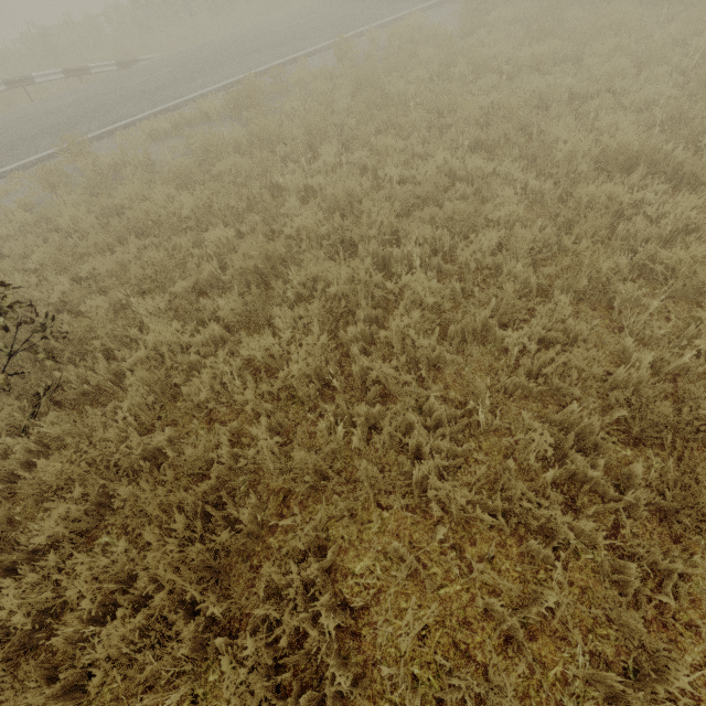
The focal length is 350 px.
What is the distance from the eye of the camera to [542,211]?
16.4ft

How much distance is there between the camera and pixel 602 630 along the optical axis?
2309 mm

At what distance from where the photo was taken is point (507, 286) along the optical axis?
11.7 ft

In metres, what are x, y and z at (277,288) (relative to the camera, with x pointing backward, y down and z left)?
(-4.38, -0.80, 0.94)

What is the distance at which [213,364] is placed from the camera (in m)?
3.50

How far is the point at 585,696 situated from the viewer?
215 cm

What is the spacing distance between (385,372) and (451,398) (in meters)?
0.75

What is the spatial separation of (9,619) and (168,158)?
7999mm

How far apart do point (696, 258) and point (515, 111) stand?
404cm

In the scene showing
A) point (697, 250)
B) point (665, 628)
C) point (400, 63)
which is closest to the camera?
point (665, 628)

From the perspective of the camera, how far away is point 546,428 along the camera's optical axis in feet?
9.34

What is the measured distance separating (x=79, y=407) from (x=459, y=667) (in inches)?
184

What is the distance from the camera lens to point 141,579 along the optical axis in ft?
8.89

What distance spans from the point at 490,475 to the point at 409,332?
1471 mm

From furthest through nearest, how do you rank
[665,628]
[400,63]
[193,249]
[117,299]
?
[400,63] > [193,249] > [117,299] > [665,628]

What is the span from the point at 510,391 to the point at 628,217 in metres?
2.85

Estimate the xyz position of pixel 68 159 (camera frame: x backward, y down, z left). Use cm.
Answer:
(-914, -501, 736)

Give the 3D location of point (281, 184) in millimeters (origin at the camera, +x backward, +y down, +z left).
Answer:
(-6172, -2941, 1244)

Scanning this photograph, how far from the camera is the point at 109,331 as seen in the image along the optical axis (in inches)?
170

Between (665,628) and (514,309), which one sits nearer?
(665,628)

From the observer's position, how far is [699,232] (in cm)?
402

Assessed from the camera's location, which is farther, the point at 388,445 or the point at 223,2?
the point at 223,2

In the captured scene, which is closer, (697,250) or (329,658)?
(329,658)
